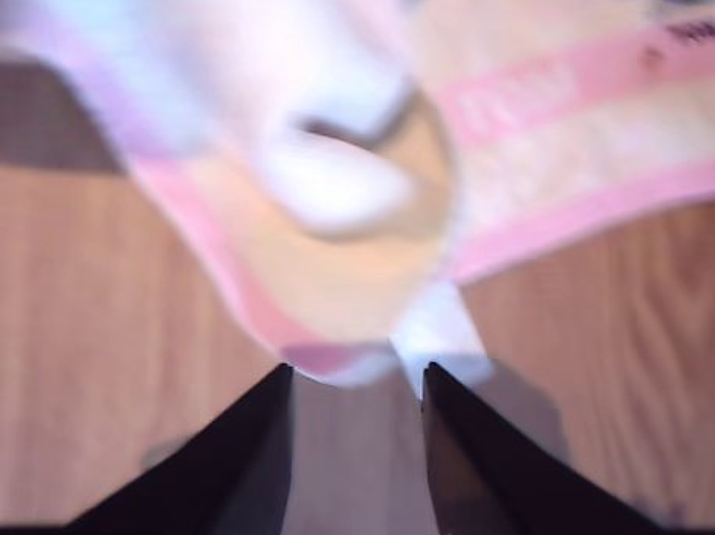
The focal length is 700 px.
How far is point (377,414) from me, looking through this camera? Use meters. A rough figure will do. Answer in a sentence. Looking through the camera, point (377,414) is about 0.26 m away.
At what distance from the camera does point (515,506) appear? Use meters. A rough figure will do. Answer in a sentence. The range from the camera to point (515,506) is 0.08 m.
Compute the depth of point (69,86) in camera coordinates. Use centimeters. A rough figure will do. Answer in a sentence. From the viewpoint of this photo, point (69,86) is 23 cm away.
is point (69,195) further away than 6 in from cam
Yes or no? Yes
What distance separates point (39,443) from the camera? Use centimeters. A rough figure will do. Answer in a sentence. Seen from the camera, point (39,443) lies at a depth of 24 cm.
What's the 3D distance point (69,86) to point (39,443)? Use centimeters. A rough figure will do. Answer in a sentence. distance from point (69,86) to point (39,443) is roughly 12 cm
